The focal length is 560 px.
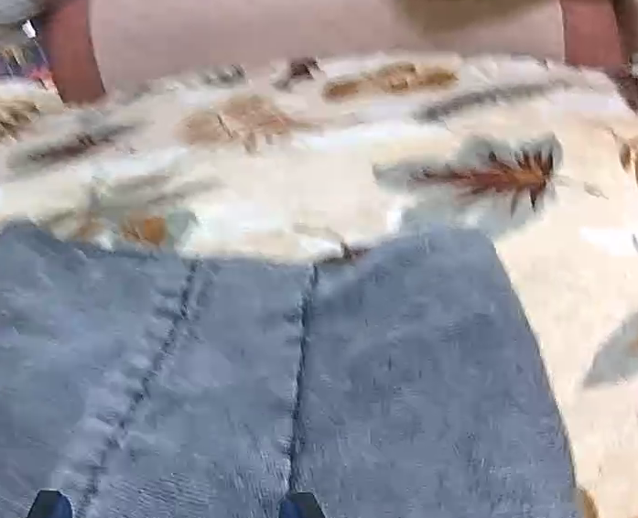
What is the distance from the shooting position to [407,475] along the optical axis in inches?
5.97

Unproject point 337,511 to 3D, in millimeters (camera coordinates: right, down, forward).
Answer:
(7, 68, 143)

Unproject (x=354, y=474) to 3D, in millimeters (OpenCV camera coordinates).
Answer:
(12, 61, 154)

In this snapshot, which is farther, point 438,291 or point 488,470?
point 438,291

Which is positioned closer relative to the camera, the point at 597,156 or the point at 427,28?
the point at 597,156

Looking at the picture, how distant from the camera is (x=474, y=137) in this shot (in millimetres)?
415

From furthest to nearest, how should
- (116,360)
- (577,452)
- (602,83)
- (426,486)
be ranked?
(602,83), (116,360), (577,452), (426,486)

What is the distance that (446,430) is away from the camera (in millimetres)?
163

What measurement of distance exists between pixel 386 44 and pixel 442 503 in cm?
62.6

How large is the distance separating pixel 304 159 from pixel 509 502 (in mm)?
304

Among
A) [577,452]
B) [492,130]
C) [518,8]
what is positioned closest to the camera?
[577,452]

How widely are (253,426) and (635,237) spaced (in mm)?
242

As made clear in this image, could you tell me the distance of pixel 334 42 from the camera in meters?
0.680

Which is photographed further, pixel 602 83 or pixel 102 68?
pixel 102 68

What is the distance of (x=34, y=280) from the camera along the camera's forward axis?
25.4cm

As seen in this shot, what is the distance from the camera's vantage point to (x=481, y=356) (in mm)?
187

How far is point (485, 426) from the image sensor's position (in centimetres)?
16.2

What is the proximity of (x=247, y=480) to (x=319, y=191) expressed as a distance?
0.232 m

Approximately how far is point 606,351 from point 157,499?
179mm

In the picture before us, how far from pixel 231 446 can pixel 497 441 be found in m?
0.082

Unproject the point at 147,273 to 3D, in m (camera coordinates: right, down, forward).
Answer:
(-0.080, 0.006, 0.255)

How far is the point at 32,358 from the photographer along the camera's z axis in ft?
0.678

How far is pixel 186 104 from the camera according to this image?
58.8 centimetres
